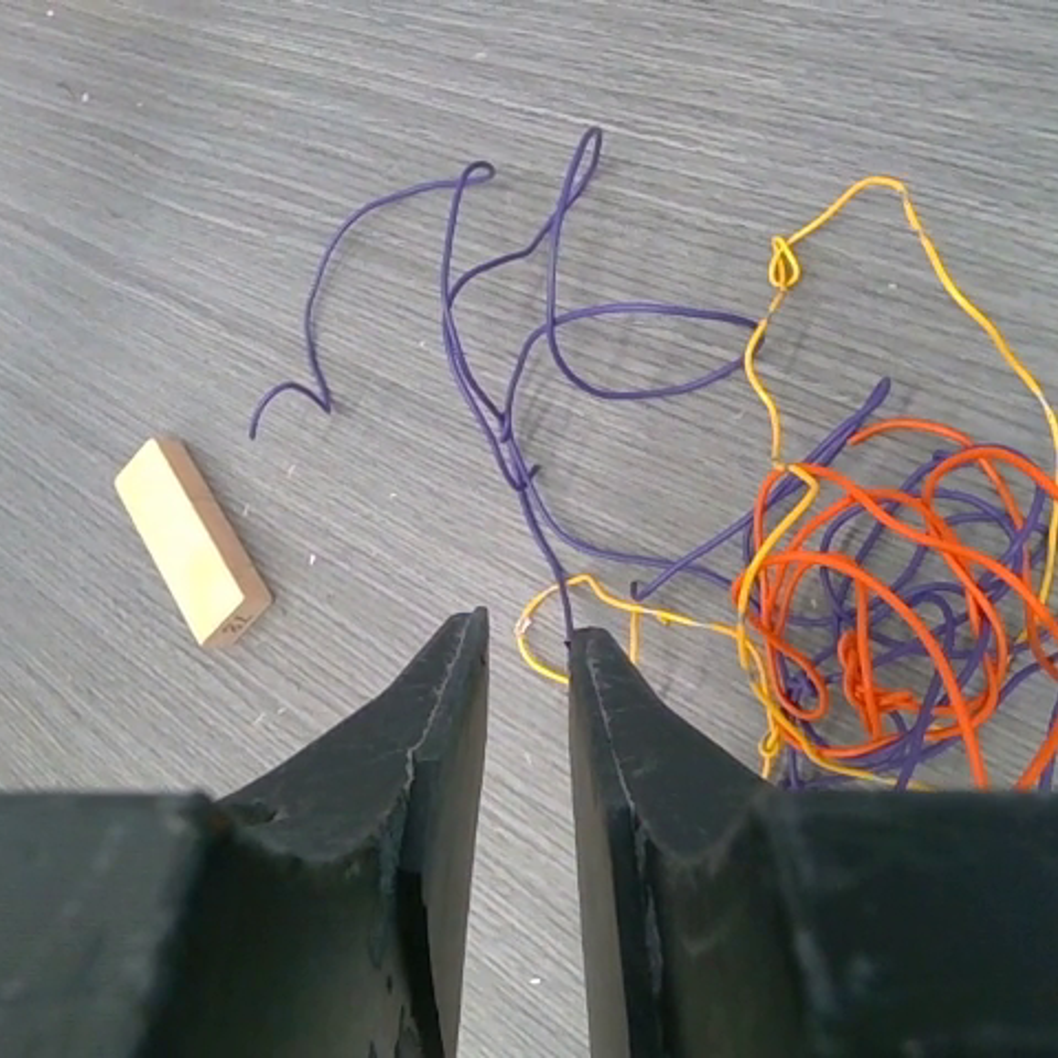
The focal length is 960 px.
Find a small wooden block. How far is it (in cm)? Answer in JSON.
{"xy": [177, 516], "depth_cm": 32.3}
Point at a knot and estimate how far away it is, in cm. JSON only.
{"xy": [781, 270], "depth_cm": 25.2}
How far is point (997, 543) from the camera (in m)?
0.222
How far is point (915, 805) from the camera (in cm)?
3.5
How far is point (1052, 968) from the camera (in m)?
0.031
